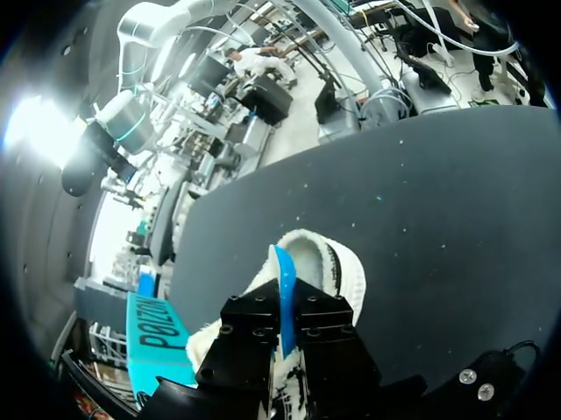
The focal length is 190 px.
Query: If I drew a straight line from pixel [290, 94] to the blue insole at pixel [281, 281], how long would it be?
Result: about 271.1 cm
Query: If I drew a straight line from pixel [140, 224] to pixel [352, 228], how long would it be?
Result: about 486.6 cm
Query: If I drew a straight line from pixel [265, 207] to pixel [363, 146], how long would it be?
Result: about 16.4 cm
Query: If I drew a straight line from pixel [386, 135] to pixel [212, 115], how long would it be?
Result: about 253.6 cm
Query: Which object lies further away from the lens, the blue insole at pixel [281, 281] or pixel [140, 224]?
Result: pixel [140, 224]
